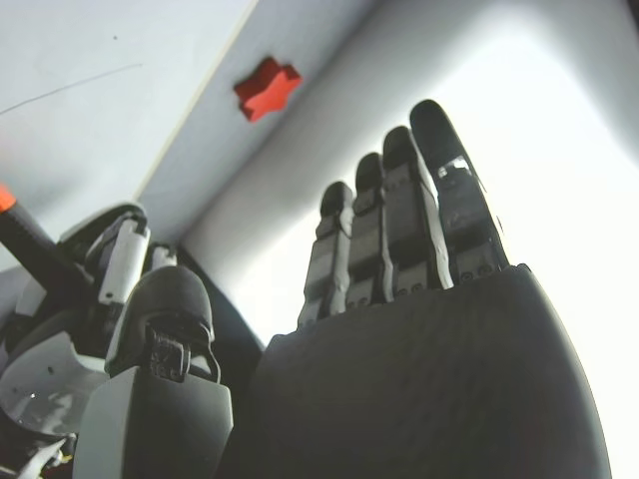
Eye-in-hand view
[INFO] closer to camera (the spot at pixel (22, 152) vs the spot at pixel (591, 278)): spot at pixel (22, 152)
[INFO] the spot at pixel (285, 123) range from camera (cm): 38.2
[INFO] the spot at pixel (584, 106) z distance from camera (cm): 30.4
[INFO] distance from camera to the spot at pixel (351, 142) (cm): 37.0
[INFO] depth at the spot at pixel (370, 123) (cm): 35.5
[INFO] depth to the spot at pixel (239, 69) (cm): 24.3
